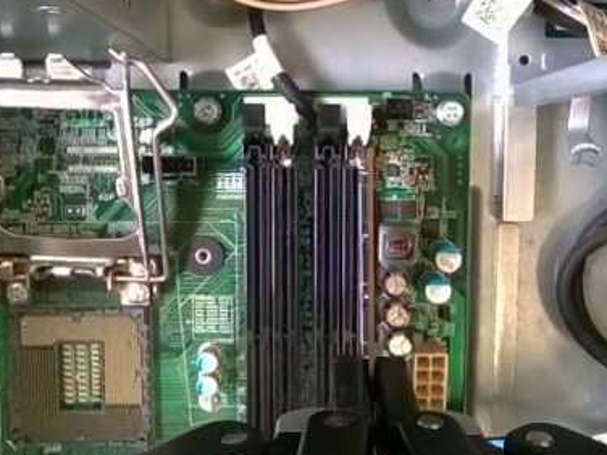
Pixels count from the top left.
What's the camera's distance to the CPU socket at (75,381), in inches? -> 7.8 inches.
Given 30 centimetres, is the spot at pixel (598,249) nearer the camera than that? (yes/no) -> Yes.
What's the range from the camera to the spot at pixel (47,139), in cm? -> 19.1 centimetres.
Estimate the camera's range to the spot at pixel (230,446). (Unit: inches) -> 4.3 inches.
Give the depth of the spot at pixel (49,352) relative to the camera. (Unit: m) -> 0.197 metres.
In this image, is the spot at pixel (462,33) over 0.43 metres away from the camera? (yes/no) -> No.
